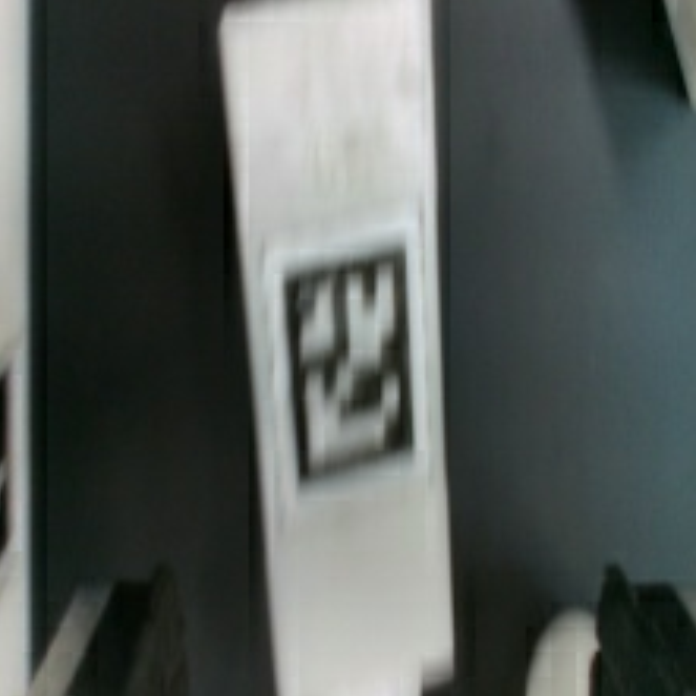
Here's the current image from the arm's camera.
(1) Could you estimate how far pixel [666, 565] is from the camera? Report lengths in metres.
Solution: 0.126
(2) Guess how far pixel [341, 159] is from the lens. Report lengths in metres.
Solution: 0.075
(3) Camera-to-pixel [177, 445] range? Report lengths in metres.
Solution: 0.107
